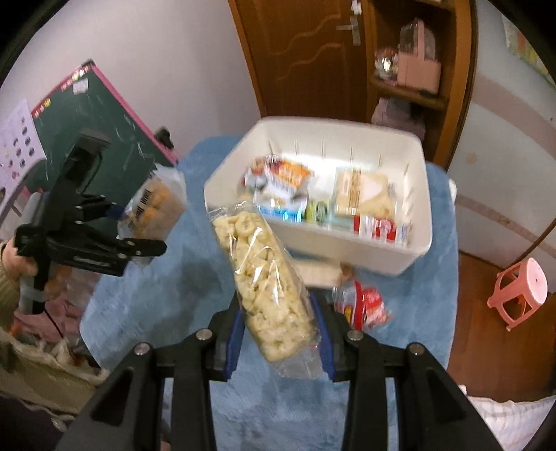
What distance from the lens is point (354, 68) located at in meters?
0.911

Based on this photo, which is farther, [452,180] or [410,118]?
[410,118]

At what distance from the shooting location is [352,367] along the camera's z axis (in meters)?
0.066

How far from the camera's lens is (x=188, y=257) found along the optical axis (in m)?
0.341

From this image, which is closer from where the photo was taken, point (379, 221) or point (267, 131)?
point (379, 221)

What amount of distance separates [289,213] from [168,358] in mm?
225

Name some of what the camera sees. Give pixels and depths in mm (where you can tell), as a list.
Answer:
- tan flat pack (319, 273): 246 mm
- white bin (422, 207): 233 mm
- red-white packet (365, 307)

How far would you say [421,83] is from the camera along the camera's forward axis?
498 millimetres

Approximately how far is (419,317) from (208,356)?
26.5 centimetres

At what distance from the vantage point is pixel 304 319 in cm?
10.7

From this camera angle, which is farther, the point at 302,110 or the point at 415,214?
the point at 302,110

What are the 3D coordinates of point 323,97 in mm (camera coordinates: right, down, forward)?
(307, -958, 1189)

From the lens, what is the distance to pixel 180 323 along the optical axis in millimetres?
278

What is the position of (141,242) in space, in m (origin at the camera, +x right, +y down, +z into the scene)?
(-0.122, 0.004, 0.162)

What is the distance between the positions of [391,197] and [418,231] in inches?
3.04

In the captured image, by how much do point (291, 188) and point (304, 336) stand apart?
0.769ft

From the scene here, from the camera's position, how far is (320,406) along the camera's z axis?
18.9 cm

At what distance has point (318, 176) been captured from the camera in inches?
15.15
